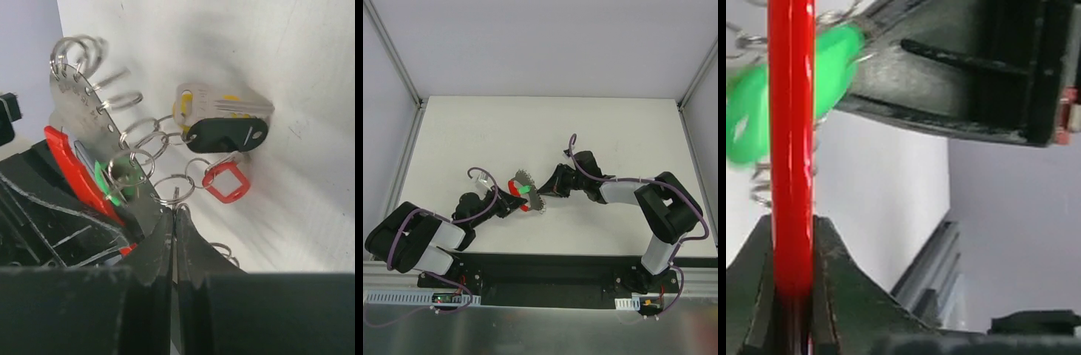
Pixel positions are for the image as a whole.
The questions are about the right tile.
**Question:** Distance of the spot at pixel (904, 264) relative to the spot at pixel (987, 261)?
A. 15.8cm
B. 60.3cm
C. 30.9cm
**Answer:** C. 30.9cm

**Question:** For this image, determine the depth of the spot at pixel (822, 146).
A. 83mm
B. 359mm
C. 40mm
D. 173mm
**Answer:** B. 359mm

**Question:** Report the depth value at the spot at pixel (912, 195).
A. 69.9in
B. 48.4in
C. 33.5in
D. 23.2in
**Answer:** D. 23.2in

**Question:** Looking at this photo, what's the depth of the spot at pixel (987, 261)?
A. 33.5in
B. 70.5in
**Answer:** A. 33.5in

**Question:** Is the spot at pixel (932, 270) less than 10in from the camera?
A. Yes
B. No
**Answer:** B. No

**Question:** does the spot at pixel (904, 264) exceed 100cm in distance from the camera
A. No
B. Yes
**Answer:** A. No

